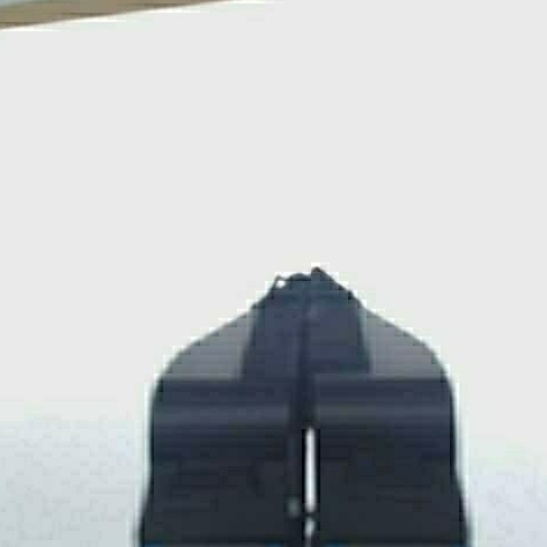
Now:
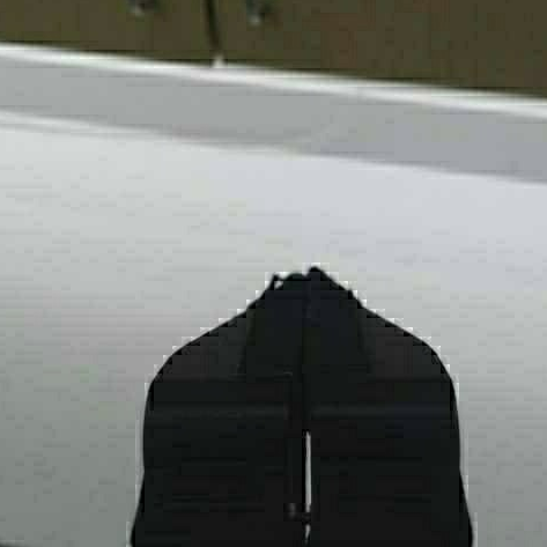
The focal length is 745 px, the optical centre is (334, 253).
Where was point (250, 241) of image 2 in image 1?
[321, 204]
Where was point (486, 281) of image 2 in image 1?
out of view
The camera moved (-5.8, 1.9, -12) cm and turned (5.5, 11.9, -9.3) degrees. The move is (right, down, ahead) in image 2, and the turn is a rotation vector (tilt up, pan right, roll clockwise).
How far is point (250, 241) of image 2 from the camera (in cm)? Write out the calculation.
In image 1: (321, 204)
Lens distortion: small
Without the rotation = (321, 204) rotated by (-5.5, -11.9, 9.3) degrees = (167, 261)
Disparity in x = 167 - 250 = -83 px
Pixels from centre = 167 - 334 = -167 px
Depth = (focal length · move right - pixels from centre · move ahead) / disparity = (745 · (-5.8) - (-167) · (-12)) / (-83) = (-4321 - 2004) / (-83) = -6325 / (-83) = 76.2 cm
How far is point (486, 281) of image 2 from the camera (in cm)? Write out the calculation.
In image 1: out of view, so can't triangulate
Depth ≈ 71.3 cm
